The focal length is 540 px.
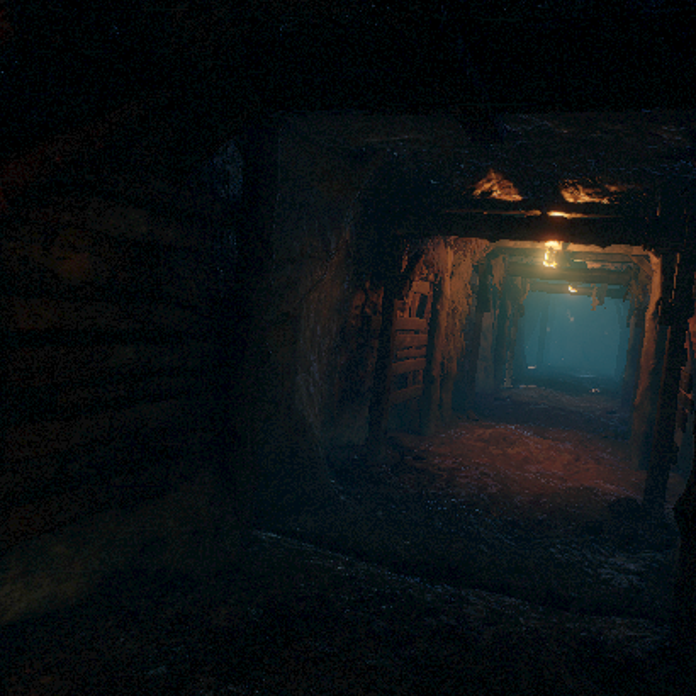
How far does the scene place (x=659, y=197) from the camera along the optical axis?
269 inches

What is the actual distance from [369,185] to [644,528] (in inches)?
234

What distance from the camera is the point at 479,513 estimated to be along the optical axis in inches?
265

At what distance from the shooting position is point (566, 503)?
23.7 ft

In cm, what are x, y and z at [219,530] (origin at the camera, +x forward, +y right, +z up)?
(524, -114, -170)

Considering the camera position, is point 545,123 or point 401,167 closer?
point 545,123

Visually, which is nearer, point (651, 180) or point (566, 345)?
point (651, 180)

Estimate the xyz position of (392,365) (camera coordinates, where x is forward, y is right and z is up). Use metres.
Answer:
(9.37, 0.83, -0.33)

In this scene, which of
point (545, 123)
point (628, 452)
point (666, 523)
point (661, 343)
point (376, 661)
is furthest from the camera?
point (628, 452)

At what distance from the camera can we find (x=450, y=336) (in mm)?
11789

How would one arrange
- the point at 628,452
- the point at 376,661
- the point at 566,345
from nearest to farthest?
1. the point at 376,661
2. the point at 628,452
3. the point at 566,345

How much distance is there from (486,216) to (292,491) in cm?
451

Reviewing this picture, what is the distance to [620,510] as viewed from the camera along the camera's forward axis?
6.74 m

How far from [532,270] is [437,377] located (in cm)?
483

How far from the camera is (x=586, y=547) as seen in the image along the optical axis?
5855 millimetres

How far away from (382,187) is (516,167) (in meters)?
2.04

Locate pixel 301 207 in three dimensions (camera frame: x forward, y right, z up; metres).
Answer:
(6.78, -0.52, 1.69)

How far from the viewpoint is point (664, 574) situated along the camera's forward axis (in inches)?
197

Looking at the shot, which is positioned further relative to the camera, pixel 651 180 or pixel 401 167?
pixel 401 167

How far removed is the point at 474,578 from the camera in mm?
5279

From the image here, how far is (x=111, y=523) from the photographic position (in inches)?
189

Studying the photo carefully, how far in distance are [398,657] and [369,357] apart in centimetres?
578

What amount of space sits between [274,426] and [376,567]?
6.88 feet
